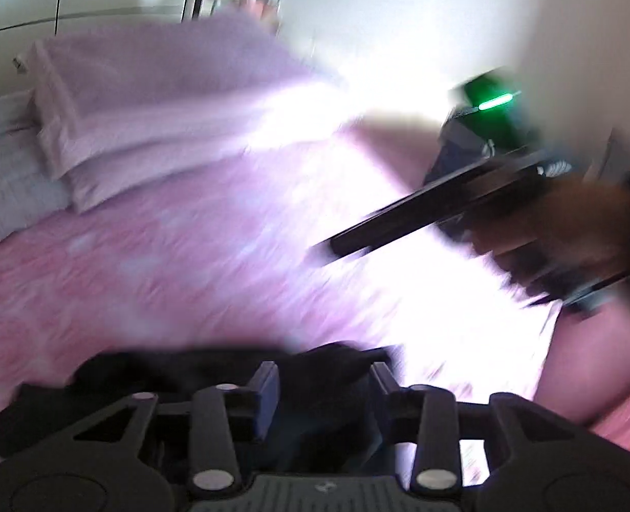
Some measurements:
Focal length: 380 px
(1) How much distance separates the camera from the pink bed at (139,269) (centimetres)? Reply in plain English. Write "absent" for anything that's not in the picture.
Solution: Around 55.2cm.
